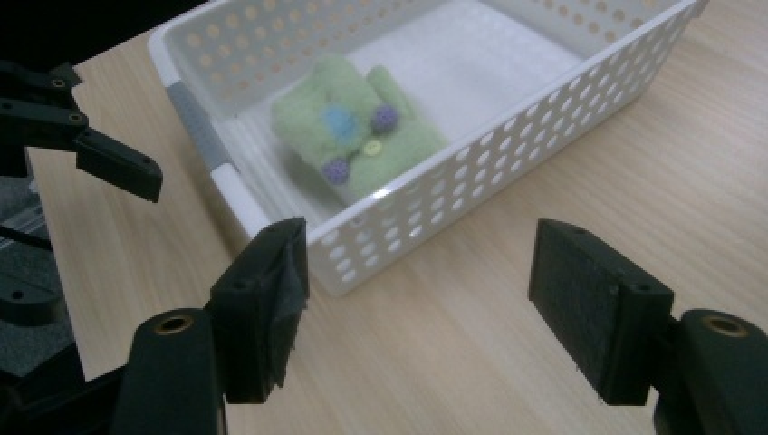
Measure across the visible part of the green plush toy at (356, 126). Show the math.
Physical size ≈ 7.7 cm
Opposite edges: (314, 167), (398, 86)
Size in pixels = √((398 - 314)² + (167 - 86)²) = 117 px
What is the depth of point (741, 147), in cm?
25.1
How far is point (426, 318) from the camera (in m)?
0.221
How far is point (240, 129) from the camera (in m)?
0.318
